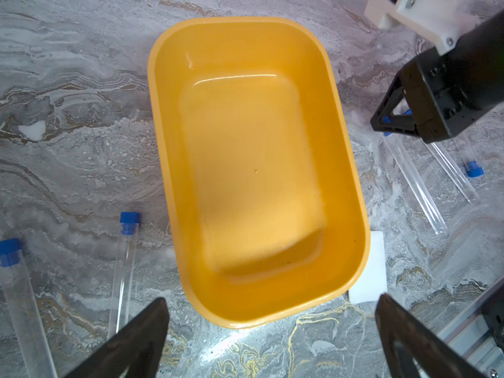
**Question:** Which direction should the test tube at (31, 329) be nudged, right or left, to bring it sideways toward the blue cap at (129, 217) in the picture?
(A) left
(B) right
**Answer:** B

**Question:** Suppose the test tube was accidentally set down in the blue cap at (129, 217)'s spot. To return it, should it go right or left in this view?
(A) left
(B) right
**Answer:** A

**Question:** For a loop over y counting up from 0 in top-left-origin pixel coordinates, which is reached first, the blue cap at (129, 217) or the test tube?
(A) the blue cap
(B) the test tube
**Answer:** A

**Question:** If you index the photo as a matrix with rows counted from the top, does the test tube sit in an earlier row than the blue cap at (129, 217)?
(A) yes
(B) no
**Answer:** B

